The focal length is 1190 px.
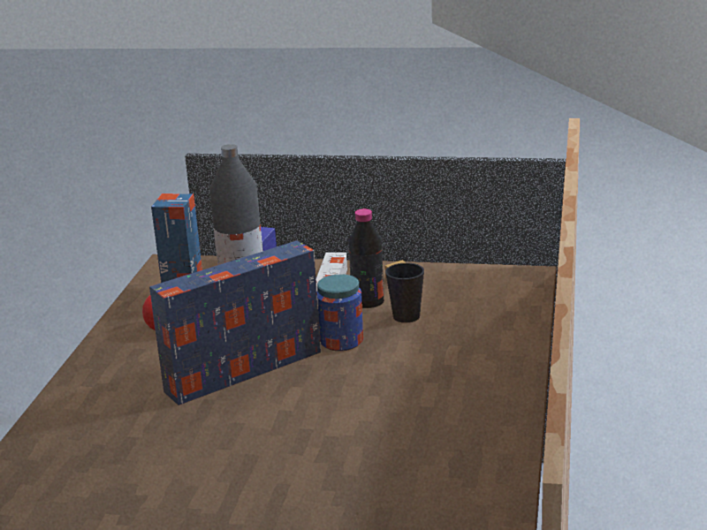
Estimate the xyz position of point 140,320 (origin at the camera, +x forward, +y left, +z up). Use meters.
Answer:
(2.254, 0.402, -0.104)

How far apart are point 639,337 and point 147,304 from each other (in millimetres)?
1786

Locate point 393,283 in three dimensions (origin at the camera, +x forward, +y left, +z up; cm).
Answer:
(215.1, -7.3, -3.3)

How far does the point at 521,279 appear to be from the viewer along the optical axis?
7.639 feet

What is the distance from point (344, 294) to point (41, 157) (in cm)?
350.2

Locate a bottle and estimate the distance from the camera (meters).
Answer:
(234, 209), 2.190 meters

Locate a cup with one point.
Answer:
(405, 291)

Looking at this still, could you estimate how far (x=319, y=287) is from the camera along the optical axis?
2071 millimetres

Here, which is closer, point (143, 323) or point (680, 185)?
point (143, 323)

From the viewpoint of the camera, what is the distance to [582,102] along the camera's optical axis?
555.8 centimetres

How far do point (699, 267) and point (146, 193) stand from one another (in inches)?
85.27

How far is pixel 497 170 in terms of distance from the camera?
263.0cm

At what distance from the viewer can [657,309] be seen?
363.3cm

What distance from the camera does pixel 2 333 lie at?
3715 mm

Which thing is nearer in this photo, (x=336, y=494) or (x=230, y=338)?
(x=336, y=494)

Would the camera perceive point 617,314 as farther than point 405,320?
Yes

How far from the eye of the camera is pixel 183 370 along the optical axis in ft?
6.38

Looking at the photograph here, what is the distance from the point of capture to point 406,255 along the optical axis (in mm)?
2758

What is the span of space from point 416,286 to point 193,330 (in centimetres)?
43.9
